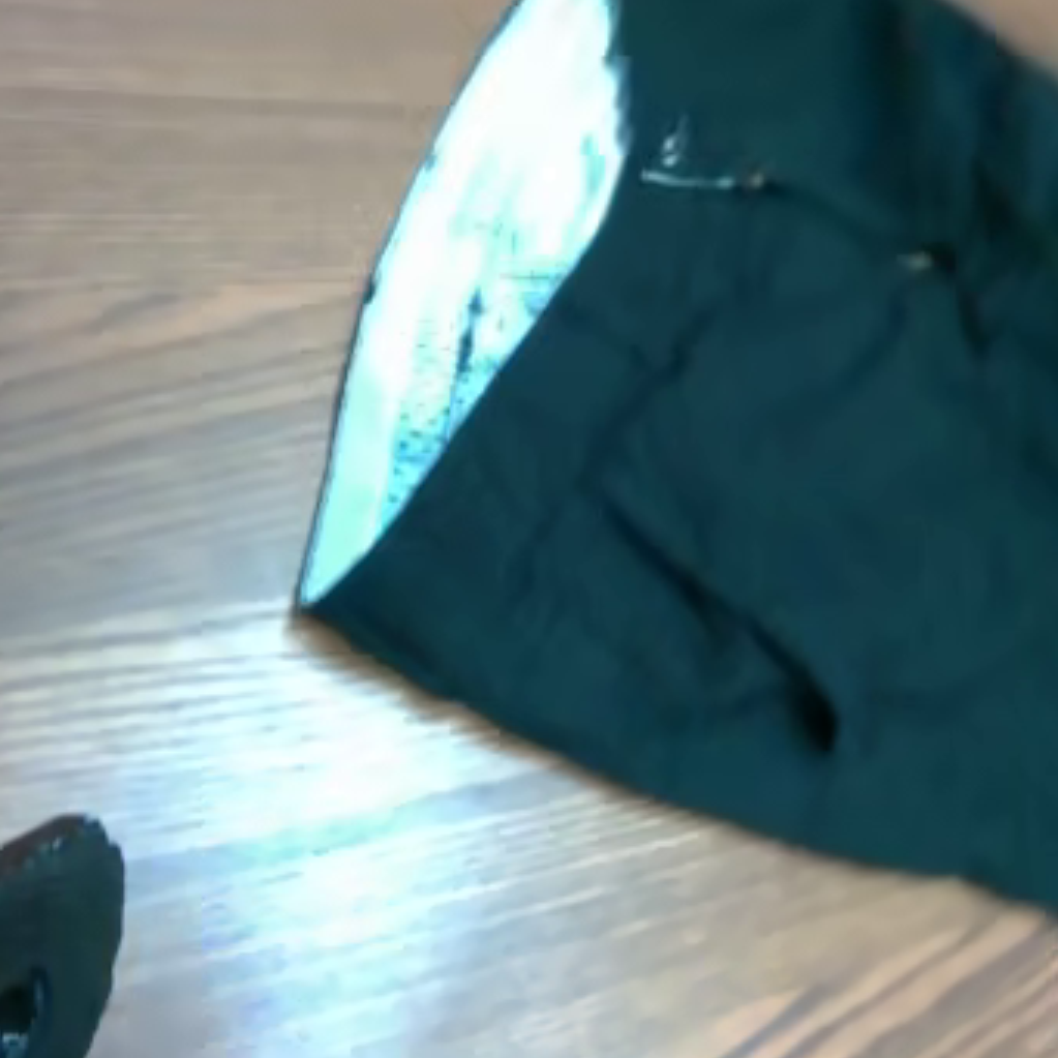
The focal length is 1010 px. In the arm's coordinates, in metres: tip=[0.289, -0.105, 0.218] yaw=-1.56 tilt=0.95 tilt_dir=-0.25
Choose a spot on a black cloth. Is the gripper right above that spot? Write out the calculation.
Black cloth: pixel (898, 541)
Going straight down, the gripper lands at: (320, 953)
Gap right in the picture ≈ 0.198 m
Gap up in the picture ≈ 0.152 m
Picture right, in the arm's axes = (cos(yaw), sin(yaw)) = (cos(-1.56), sin(-1.56)) = (0.011, -1.000)
Picture up, in the arm's axes = (-sin(yaw), cos(yaw)) = (1.000, 0.011)
Move = gap right × picture right + gap up × picture up = 0.198 × (0.011, -1.000) + 0.152 × (1.000, 0.011) = (0.154, -0.196) m
Goal = tip + move = (0.289, -0.105) + (0.154, -0.196) = (0.443, -0.301) m
Distance to move = √(0.154² + (-0.196)²) = 0.249 m
Lined up (within 0.02 m)? 0.249 ≥ 0.02, so no
